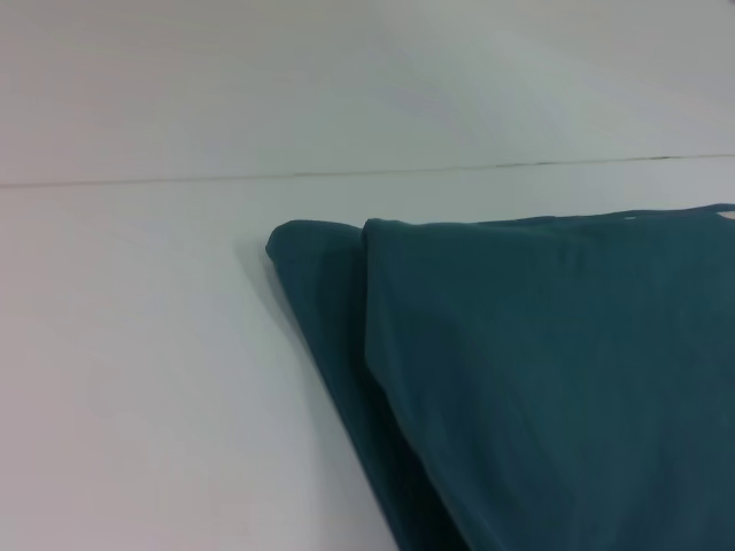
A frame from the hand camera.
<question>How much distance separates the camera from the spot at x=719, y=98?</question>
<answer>64.5 centimeters</answer>
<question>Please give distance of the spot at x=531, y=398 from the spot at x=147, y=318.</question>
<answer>16.1 centimeters</answer>
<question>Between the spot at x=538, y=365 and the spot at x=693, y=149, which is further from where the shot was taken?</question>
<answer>the spot at x=693, y=149</answer>
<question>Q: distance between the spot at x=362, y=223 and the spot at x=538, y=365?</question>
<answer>11.9 centimeters</answer>
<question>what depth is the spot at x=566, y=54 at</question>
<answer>63.8 centimeters</answer>
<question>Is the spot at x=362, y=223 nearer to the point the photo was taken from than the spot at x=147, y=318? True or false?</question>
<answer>false</answer>
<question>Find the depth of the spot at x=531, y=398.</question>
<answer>29.0 centimeters</answer>
